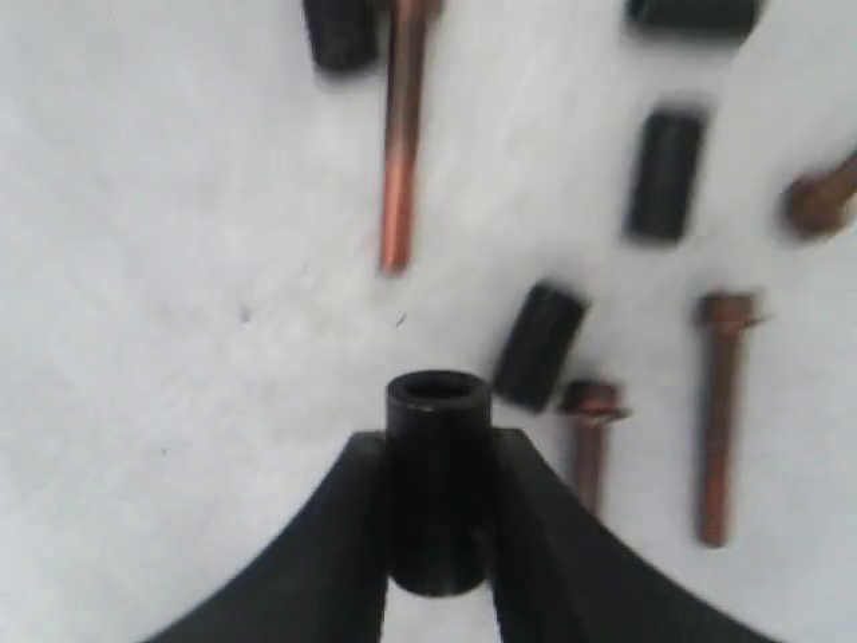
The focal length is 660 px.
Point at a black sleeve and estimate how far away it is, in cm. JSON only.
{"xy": [437, 501], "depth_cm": 10.3}
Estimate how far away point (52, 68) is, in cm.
20.4
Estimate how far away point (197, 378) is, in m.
0.206
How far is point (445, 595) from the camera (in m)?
0.106
